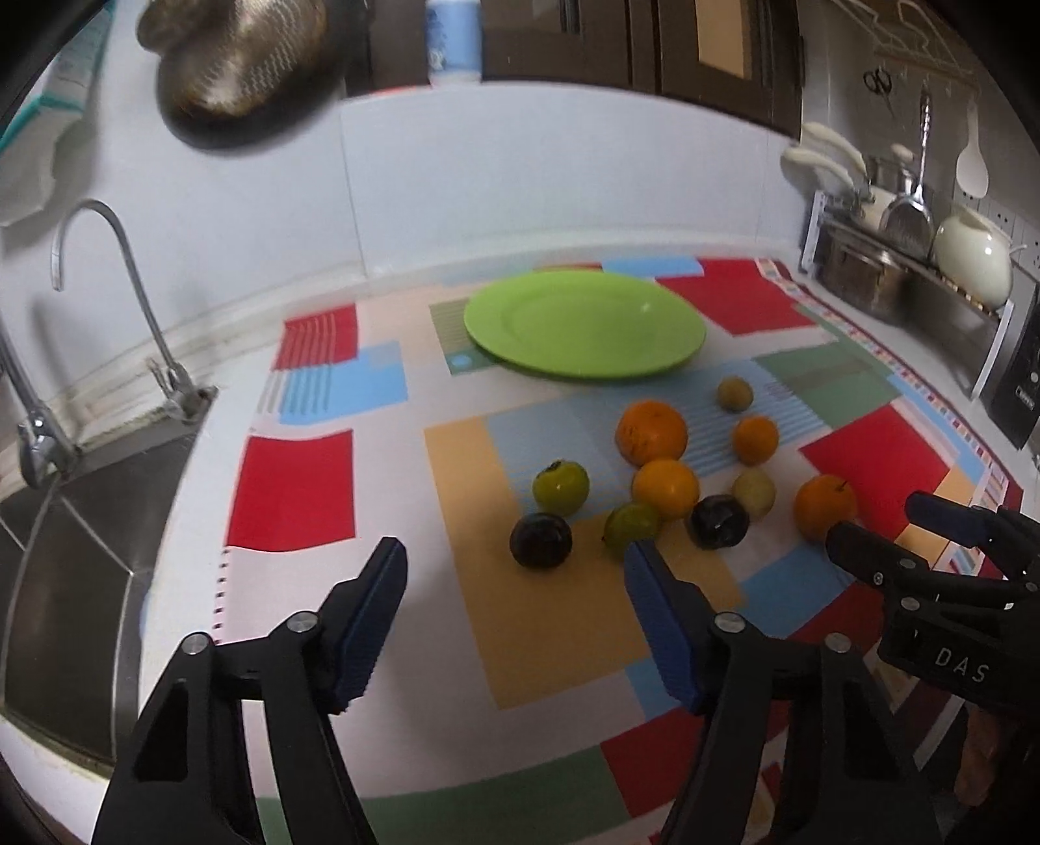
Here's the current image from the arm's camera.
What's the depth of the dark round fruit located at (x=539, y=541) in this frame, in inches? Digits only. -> 6.9
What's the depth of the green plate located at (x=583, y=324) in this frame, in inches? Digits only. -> 14.1
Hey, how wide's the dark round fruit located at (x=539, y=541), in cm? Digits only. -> 2.9
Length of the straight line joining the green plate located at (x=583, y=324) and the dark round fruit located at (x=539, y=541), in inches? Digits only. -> 9.6
